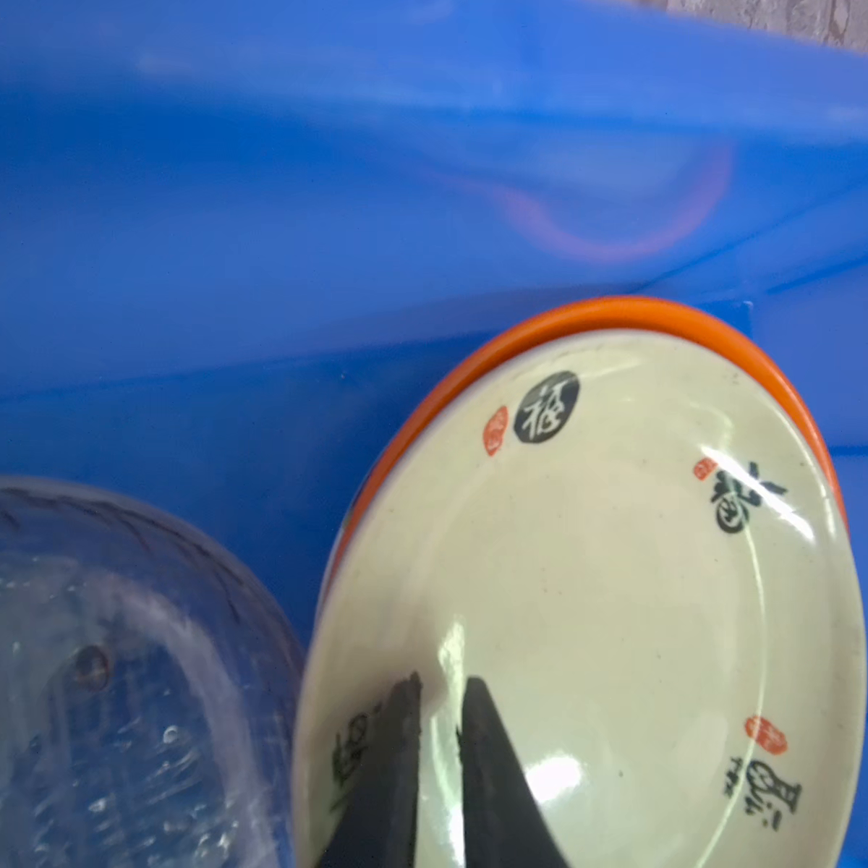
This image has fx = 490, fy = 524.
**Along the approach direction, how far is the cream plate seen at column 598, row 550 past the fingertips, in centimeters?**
3.2

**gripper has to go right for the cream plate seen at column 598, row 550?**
yes

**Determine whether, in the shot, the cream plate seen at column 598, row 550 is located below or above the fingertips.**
above

